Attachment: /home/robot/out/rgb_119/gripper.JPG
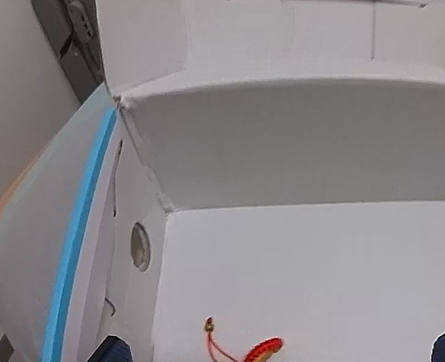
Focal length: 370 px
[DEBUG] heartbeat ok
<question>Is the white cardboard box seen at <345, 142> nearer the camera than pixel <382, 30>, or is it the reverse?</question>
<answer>The white cardboard box seen at <345, 142></answer>
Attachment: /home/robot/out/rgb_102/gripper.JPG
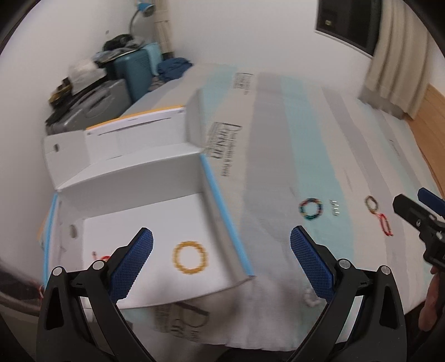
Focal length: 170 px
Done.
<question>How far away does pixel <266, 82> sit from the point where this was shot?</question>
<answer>85.5 cm</answer>
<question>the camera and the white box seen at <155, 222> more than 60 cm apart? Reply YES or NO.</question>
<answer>NO</answer>
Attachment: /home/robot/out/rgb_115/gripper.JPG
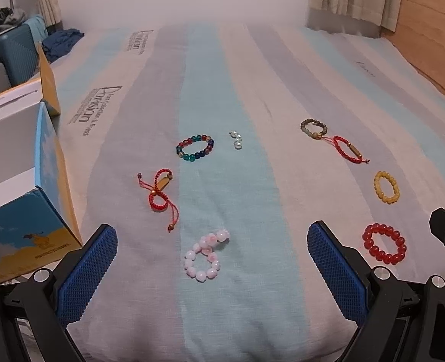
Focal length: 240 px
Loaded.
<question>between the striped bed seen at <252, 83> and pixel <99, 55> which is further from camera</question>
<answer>Pixel <99, 55></answer>
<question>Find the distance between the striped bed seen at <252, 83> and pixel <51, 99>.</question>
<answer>51.6 cm</answer>
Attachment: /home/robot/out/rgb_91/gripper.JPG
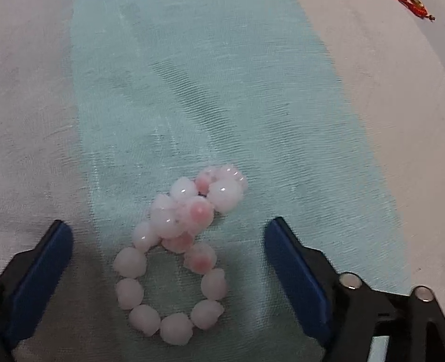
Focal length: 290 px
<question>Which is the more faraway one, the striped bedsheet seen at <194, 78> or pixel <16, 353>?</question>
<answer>The striped bedsheet seen at <194, 78></answer>
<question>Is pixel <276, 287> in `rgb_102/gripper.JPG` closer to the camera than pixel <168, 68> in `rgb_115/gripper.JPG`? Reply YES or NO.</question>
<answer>YES</answer>
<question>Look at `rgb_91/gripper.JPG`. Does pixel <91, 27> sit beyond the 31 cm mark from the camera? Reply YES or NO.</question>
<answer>NO</answer>
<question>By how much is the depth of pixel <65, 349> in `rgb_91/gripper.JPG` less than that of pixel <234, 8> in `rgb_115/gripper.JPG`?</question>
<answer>92.2 cm</answer>
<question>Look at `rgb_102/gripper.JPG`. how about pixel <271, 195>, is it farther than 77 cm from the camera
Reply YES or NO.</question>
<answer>NO</answer>
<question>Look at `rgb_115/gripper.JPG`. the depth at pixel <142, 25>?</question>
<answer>99.1 cm</answer>
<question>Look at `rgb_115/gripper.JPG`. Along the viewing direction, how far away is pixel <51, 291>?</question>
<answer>5.8 cm</answer>
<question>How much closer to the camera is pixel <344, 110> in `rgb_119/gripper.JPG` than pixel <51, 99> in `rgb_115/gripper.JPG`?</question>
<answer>15.7 cm</answer>
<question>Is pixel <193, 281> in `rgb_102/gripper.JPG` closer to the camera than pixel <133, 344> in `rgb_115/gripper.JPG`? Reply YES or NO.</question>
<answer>NO</answer>
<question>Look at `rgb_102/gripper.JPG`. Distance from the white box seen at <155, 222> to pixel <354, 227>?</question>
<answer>48.9 cm</answer>
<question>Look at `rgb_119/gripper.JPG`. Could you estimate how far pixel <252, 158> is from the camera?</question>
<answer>26.2 cm</answer>
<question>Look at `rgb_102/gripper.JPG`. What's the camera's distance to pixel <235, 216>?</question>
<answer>36.1 cm</answer>
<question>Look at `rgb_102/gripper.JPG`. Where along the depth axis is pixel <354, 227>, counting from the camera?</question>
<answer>33.4 cm</answer>
